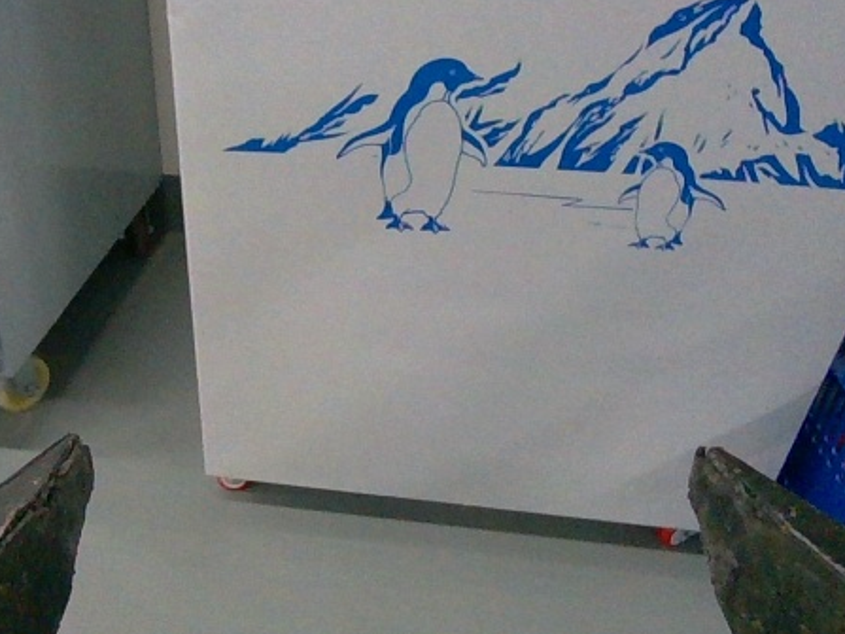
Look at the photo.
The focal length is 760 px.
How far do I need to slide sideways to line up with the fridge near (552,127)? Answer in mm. 145 mm right to line up with the fridge near (552,127).
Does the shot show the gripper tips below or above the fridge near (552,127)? The gripper tips appear below the fridge near (552,127) in the shot.
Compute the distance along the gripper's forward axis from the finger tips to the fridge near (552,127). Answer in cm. Approx. 41.6 cm.
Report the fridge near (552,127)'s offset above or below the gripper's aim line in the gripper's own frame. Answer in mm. The TCP, moving up or down in the gripper's own frame to center on the fridge near (552,127), needs to go 76 mm down.
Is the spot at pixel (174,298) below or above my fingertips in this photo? The spot at pixel (174,298) appears above the fingertips in the photo.
